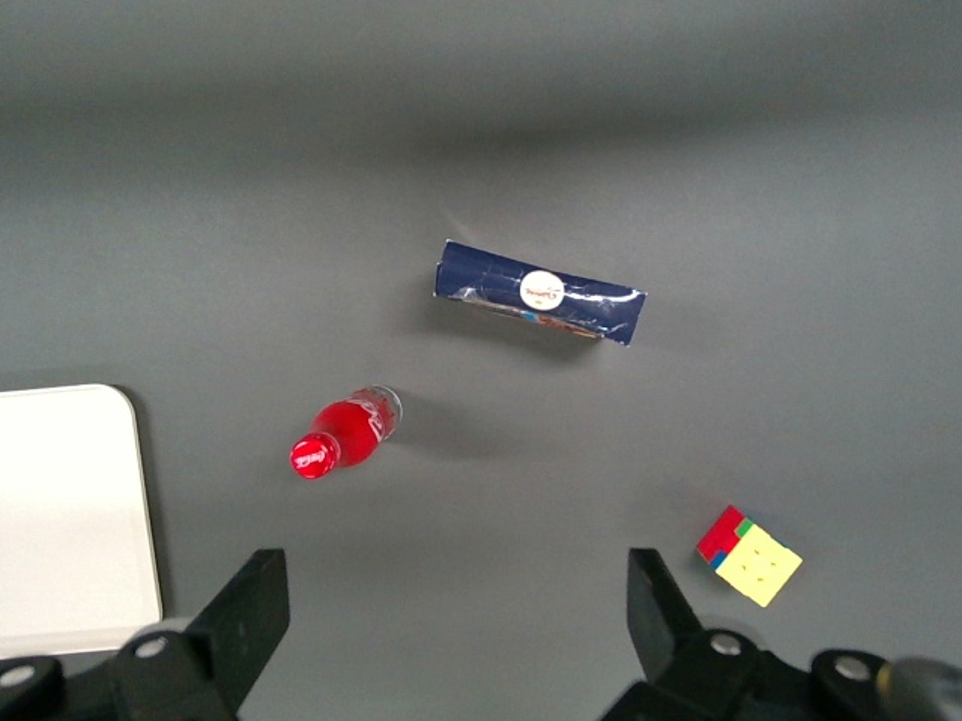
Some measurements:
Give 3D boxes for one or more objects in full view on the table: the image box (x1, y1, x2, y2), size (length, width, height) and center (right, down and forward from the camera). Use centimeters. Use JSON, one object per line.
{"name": "red soda bottle", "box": [290, 386, 401, 481], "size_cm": [4.6, 4.4, 18.4], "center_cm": [-9.8, 5.2, 47.5]}
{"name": "colorful toy cube", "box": [697, 506, 803, 607], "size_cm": [6.5, 5.6, 5.8], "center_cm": [24.6, 18.0, 54.0]}

